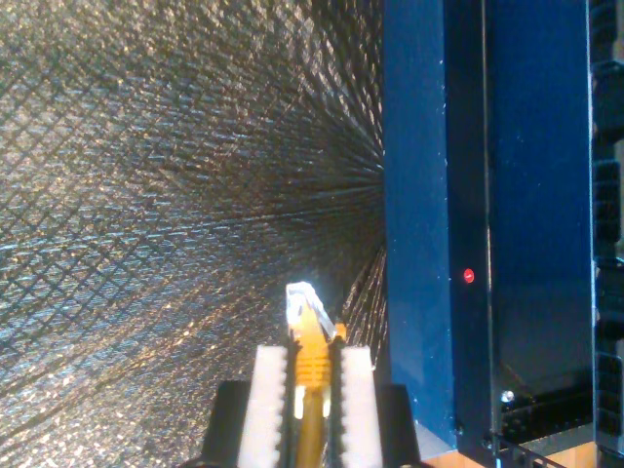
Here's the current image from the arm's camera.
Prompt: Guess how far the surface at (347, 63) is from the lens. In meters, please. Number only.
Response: 0.382

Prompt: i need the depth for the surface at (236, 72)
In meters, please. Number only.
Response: 0.347

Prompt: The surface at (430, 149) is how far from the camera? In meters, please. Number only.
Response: 0.463

